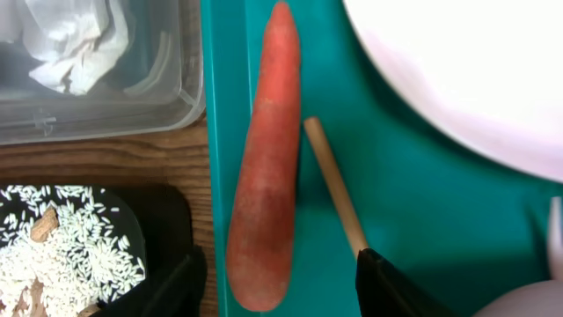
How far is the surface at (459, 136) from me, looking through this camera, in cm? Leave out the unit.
9.6
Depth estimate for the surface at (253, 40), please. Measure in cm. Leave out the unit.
13.4
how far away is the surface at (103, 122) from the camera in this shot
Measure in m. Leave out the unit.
0.147
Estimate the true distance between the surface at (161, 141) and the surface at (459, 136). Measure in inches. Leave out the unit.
5.5
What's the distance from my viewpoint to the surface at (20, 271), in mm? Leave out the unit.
191
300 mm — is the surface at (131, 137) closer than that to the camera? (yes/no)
yes
